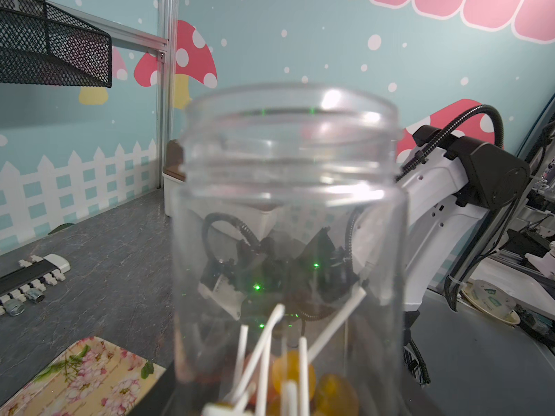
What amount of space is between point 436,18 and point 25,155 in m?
0.936

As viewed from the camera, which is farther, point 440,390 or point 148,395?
point 440,390

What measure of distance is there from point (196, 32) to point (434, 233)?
790mm

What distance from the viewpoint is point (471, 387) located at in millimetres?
468

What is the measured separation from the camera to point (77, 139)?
58.3 centimetres

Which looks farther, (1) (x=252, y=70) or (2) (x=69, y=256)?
(1) (x=252, y=70)

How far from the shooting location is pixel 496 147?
26.4 cm

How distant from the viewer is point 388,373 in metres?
0.065

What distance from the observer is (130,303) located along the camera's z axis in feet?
1.491

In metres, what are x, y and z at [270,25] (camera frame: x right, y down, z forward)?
(-0.018, -0.465, 0.620)

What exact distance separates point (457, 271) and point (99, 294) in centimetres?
90.0

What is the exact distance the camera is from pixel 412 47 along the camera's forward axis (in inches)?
21.12

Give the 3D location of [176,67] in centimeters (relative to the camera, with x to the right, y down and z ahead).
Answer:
(-32.2, -42.2, 74.3)

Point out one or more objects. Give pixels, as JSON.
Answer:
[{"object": "candies", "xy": [293, 367]}]

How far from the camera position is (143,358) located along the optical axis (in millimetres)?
366

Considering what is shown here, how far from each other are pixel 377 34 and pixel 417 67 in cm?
12.4

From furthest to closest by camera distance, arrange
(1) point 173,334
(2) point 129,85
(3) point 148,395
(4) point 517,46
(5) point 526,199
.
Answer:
(2) point 129,85
(5) point 526,199
(4) point 517,46
(1) point 173,334
(3) point 148,395

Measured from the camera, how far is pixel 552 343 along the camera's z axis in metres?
0.614
